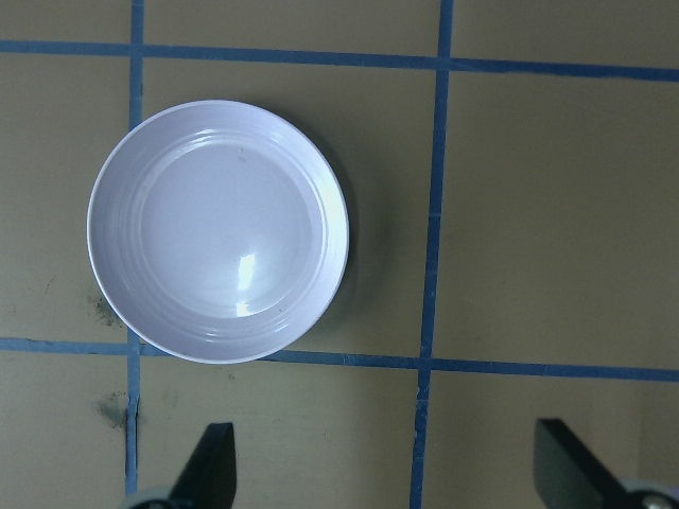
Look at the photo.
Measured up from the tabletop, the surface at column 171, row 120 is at 2.2 centimetres.
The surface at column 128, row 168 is 1.8 centimetres above the tabletop.
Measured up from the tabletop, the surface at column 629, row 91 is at 0.0 centimetres.
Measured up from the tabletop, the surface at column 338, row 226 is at 1.6 centimetres.
